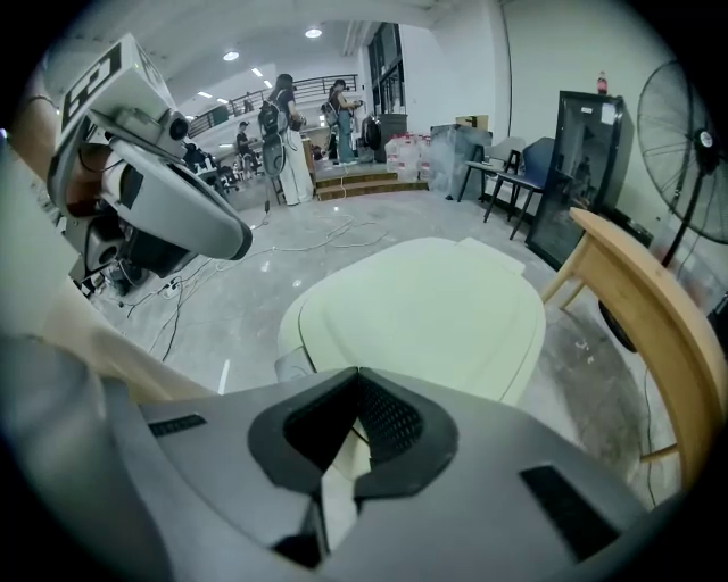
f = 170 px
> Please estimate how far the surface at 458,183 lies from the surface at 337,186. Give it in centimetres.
About 147.4 cm.
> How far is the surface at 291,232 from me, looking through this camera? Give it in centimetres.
Roughly 132.6 cm from the viewpoint.
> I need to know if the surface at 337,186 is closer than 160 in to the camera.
Yes.
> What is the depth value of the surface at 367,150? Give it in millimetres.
It's roughly 2680 mm from the lens.
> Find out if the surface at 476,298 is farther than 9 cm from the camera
Yes.
